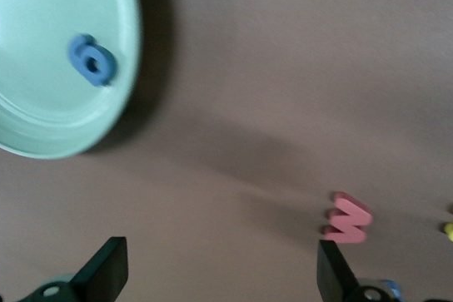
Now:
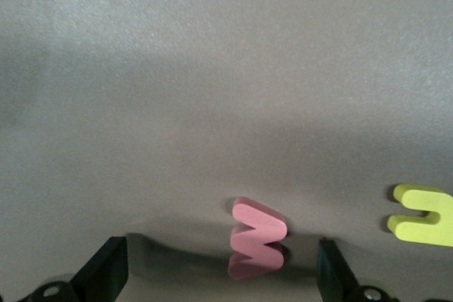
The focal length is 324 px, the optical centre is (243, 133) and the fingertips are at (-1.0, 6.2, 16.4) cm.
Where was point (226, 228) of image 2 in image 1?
[328, 209]
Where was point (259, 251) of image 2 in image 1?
[349, 229]
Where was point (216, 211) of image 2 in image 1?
[323, 198]
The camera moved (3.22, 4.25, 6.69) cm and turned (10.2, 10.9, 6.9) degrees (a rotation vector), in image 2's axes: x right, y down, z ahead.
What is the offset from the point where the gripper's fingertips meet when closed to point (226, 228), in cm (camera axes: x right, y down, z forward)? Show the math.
Same point in image 1: (328, 209)
Lens distortion: small
Without the rotation = (328, 209) rotated by (-10.2, -10.9, -6.9) degrees = (280, 262)
Parallax in x = 280 - 226 = 54 px
Pixels from centre = 280 - 243 = 37 px
Depth = (focal length * move right - pixels from centre * move ahead) / parallax = (324 * 3.22 - 37 * 6.69) / 54 = (1043.28 - 247.53) / 54 = 795.75 / 54 = 14.7 cm
Right of the camera = (x - centre x) * depth / focal length = (226 - 243) * 14.7 / 324 = -0.8 cm
Down from the camera = (y - centre y) * depth / focal length = (228 - 133) * 14.7 / 324 = 4.3 cm
From the fingertips = (right, down, depth) - fingertips = (-0.8, 4.3, 14.7) - (-1.0, 6.2, 16.4) = (0.2, -1.9, -1.7) cm
Between the fingers? no
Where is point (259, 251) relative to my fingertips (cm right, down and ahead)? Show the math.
Same point in image 1: (349, 229)
Lens distortion: small
Without the rotation = (349, 229) rotated by (-10.2, -10.9, -6.9) degrees = (303, 279)
Parallax in x = 303 - 259 = 44 px
Pixels from centre = 303 - 243 = 60 px
Depth = (focal length * move right - pixels from centre * move ahead) / parallax = (324 * 3.22 - 60 * 6.69) / 44 = (1043.28 - 401.4) / 44 = 641.88 / 44 = 14.6 cm
Right of the camera = (x - centre x) * depth / focal length = (259 - 243) * 14.6 / 324 = 0.7 cm
Down from the camera = (y - centre y) * depth / focal length = (251 - 133) * 14.6 / 324 = 5.3 cm
From the fingertips = (right, down, depth) - fingertips = (0.7, 5.3, 14.6) - (-1.0, 6.2, 16.4) = (1.7, -0.9, -1.8) cm
Between the fingers? maybe
